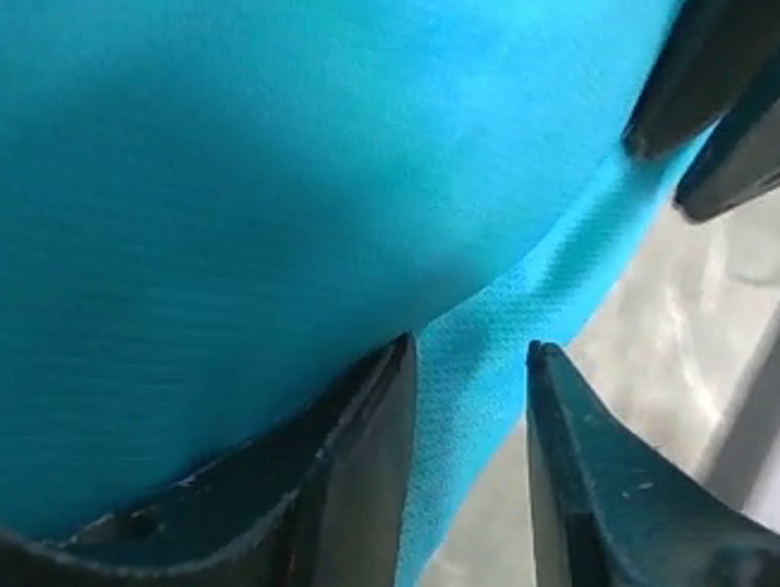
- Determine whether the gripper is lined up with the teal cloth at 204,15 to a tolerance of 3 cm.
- Nope.
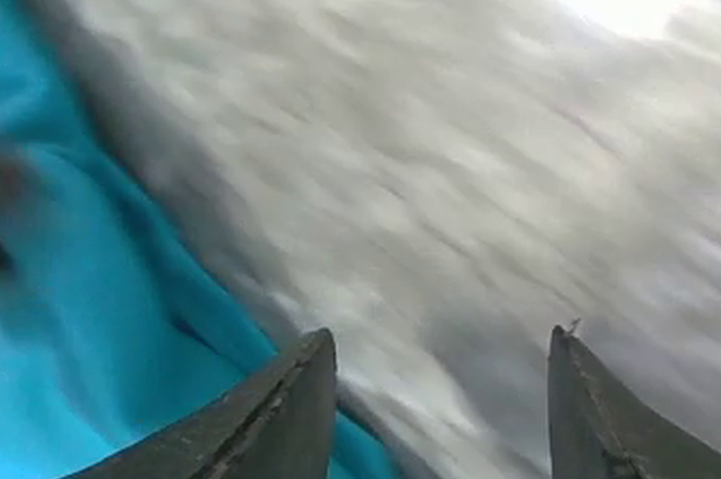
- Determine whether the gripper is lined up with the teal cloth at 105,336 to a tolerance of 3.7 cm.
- Nope.
